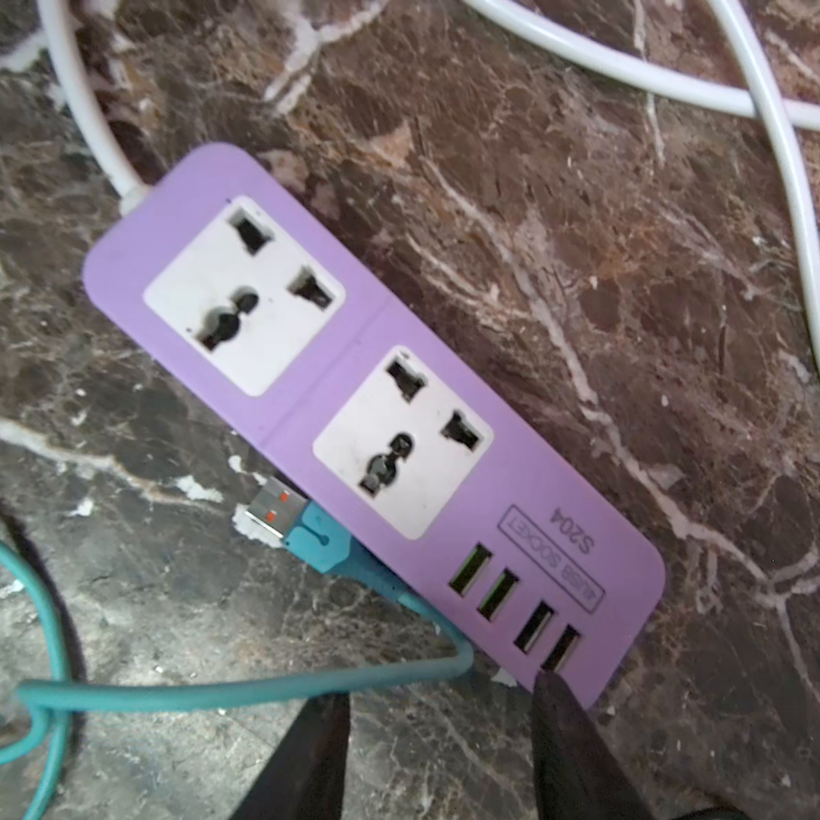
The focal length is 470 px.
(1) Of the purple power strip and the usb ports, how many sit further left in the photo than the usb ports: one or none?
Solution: one
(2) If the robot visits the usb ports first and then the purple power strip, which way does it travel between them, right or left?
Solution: left
